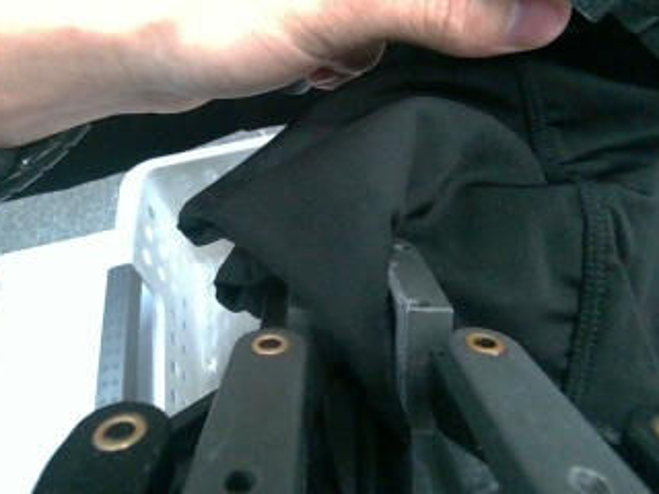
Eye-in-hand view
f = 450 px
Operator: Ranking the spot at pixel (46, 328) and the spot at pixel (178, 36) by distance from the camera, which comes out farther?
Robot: Between the spot at pixel (178, 36) and the spot at pixel (46, 328), the one that lies farther from the camera is the spot at pixel (46, 328).
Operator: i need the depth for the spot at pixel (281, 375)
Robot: The camera sees the spot at pixel (281, 375) at a depth of 6.4cm.
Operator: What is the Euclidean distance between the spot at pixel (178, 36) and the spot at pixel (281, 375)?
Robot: From the spot at pixel (178, 36) to the spot at pixel (281, 375) it is 11.2cm.
